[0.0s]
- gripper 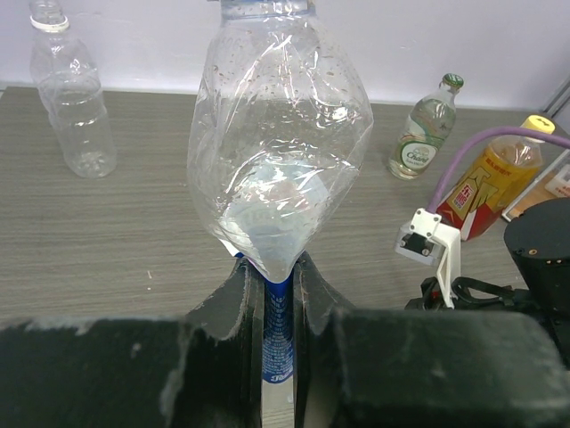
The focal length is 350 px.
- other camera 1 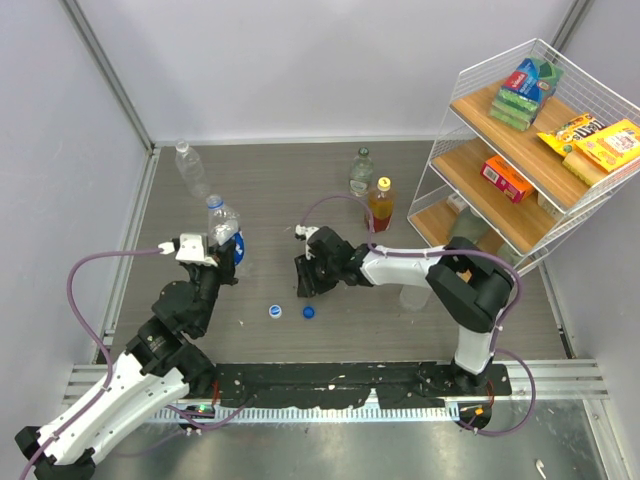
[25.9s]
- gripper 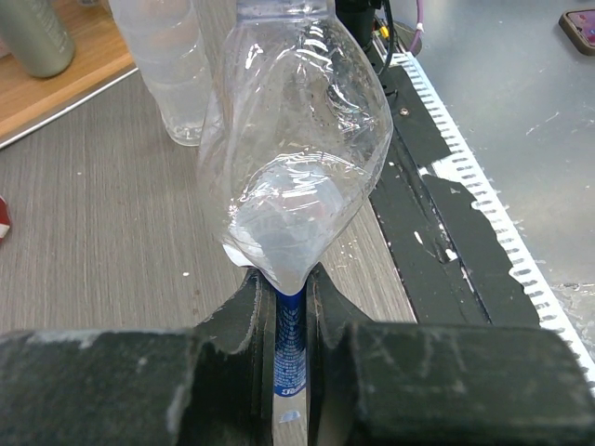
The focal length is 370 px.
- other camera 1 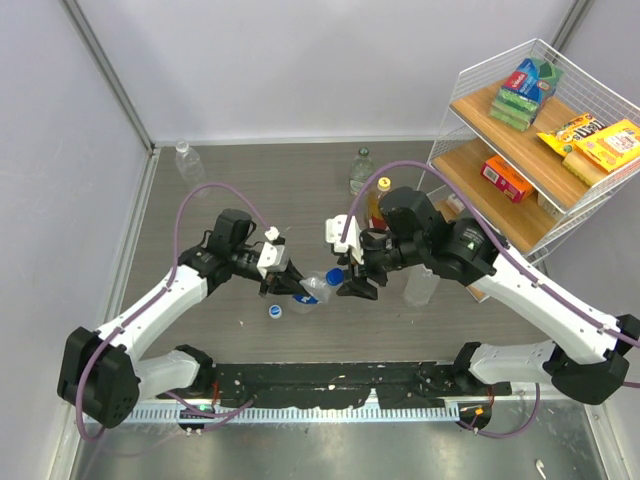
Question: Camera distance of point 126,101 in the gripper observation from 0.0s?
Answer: The depth is 22.9 in.

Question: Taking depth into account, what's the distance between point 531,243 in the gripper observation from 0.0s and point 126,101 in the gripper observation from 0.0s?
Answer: Close to 23.5 in.

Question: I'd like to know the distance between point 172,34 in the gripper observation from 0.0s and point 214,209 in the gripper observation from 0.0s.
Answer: The distance is about 23.1 in.

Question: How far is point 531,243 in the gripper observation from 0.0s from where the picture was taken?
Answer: 8.2 in from the camera.

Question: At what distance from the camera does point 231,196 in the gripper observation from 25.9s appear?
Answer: About 3.9 in from the camera.

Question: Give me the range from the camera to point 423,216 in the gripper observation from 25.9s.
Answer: I'd say 14.3 in.

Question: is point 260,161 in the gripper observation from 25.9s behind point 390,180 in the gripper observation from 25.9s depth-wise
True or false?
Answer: false

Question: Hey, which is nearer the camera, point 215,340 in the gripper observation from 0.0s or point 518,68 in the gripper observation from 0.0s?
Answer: Should be point 215,340 in the gripper observation from 0.0s.

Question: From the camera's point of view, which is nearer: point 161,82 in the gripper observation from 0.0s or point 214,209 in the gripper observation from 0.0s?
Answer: Point 214,209 in the gripper observation from 0.0s, by the look of it.

